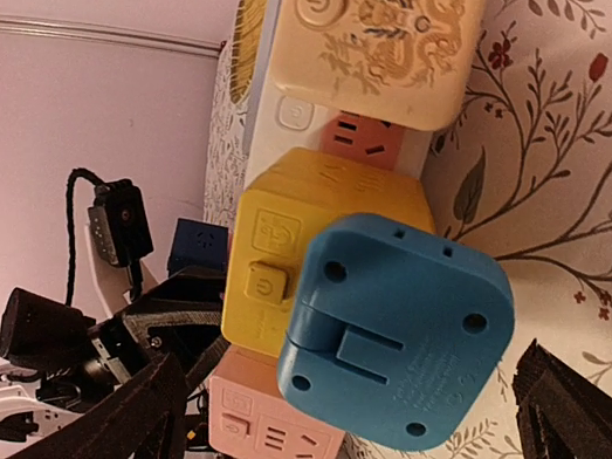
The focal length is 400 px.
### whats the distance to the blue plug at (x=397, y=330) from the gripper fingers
0.02 m

